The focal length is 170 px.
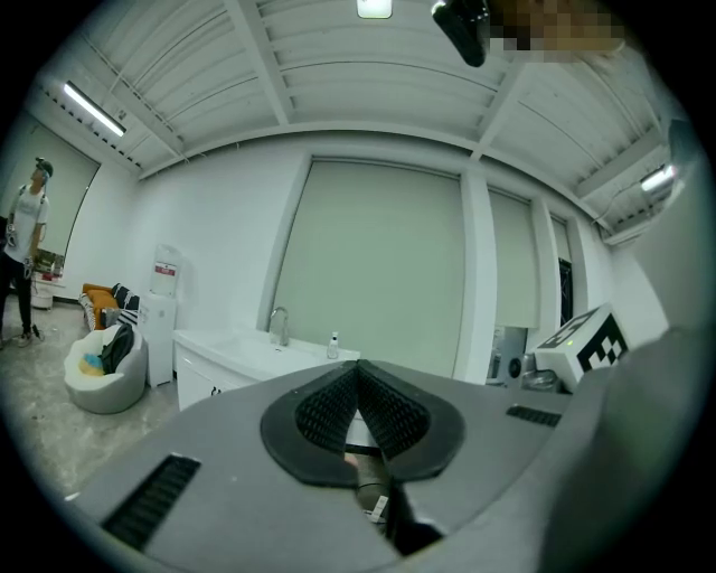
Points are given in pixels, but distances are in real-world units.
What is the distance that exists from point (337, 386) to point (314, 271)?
129.7cm

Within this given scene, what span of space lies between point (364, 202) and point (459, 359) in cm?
155.3

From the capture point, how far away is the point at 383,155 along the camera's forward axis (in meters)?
1.419

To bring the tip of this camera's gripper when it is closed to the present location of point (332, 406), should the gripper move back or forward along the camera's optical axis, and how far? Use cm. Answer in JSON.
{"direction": "back", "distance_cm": 3.1}

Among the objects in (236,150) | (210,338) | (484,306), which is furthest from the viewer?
(236,150)

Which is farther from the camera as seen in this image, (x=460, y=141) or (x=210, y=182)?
(x=210, y=182)

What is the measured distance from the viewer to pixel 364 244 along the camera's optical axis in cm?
135.5

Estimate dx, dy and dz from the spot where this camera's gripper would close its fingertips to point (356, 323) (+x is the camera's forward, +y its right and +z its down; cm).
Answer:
(114.1, -0.5, 24.7)

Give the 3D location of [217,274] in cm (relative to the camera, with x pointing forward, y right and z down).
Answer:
(120.2, -117.8, -8.1)

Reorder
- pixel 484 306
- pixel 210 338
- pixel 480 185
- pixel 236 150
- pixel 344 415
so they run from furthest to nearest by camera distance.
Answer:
pixel 236 150 → pixel 480 185 → pixel 484 306 → pixel 210 338 → pixel 344 415

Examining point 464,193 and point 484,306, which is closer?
point 484,306

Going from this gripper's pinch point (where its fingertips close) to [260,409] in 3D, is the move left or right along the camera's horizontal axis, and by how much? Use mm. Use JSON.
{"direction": "left", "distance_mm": 48}

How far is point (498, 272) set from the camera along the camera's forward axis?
4.196ft

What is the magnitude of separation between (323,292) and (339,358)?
52.1 centimetres

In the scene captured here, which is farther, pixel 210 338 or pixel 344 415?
pixel 210 338

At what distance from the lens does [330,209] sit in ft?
4.673

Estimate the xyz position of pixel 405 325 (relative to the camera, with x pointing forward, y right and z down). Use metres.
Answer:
(1.239, 0.378, 0.312)

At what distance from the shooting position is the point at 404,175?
4.835 feet

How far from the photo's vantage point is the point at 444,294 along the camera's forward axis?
126.8cm

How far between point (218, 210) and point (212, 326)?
43.50 inches

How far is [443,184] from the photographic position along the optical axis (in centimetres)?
145.1

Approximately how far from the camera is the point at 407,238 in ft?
4.441

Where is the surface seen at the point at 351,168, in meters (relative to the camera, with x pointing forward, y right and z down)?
(1.504, -0.041, -1.168)

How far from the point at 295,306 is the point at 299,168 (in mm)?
1258

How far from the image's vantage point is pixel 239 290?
3.831 ft

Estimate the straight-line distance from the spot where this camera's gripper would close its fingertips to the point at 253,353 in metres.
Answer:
1.129

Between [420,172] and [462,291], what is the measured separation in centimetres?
123.8
